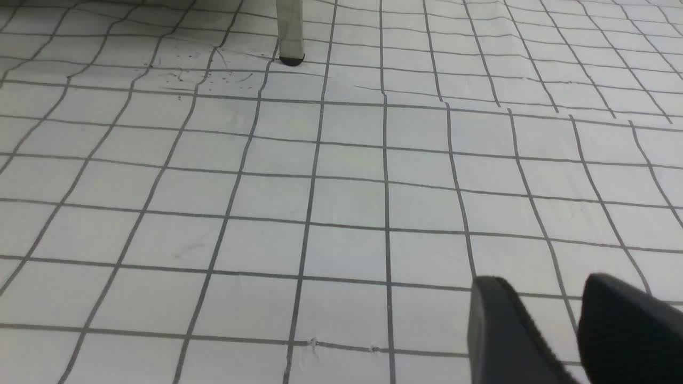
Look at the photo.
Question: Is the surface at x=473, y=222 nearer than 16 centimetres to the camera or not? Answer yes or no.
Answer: no

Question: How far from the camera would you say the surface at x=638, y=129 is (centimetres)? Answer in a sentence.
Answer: From where the picture was taken, the surface at x=638, y=129 is about 39.5 centimetres away.

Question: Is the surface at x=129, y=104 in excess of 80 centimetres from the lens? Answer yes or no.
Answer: no

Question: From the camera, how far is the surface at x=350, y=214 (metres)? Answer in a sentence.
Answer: The distance between the lens and the surface at x=350, y=214 is 0.303 metres.

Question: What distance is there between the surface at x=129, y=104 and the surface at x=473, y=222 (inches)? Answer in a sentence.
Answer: The surface at x=129, y=104 and the surface at x=473, y=222 sit about 10.3 inches from each other.

